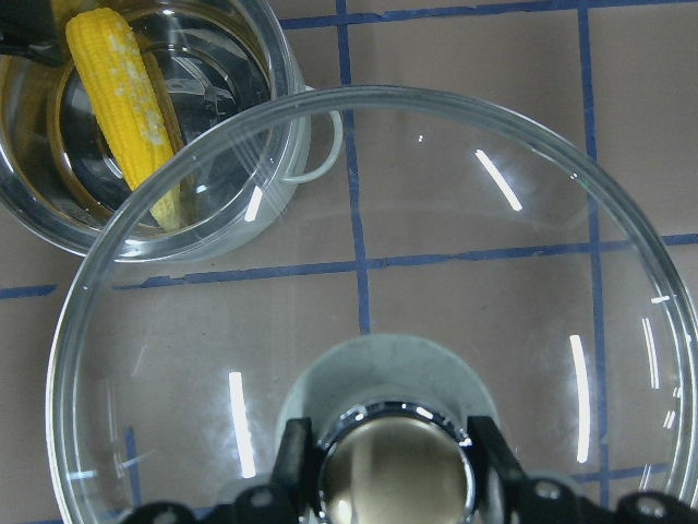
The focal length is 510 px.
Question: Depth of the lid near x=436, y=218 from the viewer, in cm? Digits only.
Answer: 50.2

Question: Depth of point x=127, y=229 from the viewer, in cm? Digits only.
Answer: 18.7

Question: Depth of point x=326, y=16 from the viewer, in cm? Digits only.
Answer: 49.0

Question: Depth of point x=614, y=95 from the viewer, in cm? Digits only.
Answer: 50.0

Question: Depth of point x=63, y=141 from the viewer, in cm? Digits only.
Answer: 43.6

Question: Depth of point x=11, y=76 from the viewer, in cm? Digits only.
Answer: 38.3

